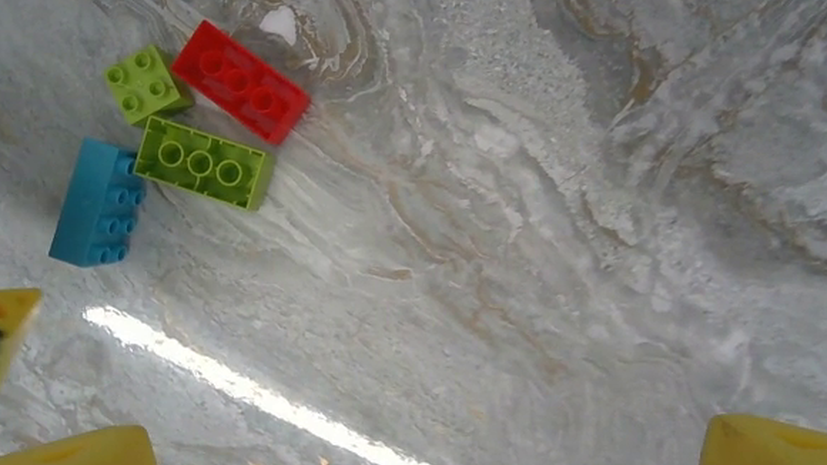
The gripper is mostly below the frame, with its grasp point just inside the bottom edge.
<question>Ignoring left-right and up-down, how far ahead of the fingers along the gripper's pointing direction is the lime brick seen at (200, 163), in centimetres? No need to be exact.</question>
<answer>21 cm</answer>
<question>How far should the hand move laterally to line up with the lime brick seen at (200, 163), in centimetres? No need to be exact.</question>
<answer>Left: 12 cm</answer>
